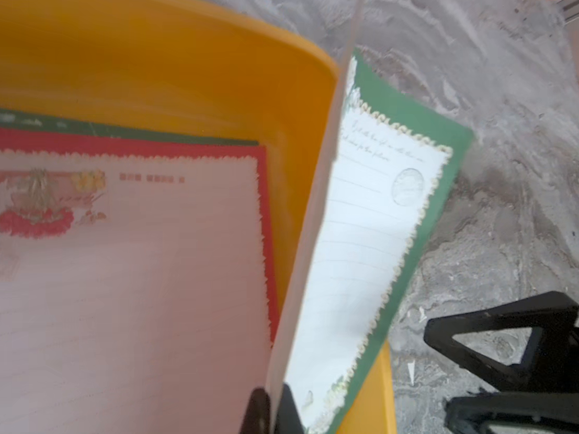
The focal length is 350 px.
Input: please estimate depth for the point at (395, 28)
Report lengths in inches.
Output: 14.4 inches
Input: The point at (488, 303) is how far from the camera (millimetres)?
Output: 393 millimetres
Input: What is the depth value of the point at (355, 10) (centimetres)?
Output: 33.2 centimetres
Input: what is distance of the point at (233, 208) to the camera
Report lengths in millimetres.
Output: 231 millimetres
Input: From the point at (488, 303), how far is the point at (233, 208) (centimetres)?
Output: 31.1 centimetres
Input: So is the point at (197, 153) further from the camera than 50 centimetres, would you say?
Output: no
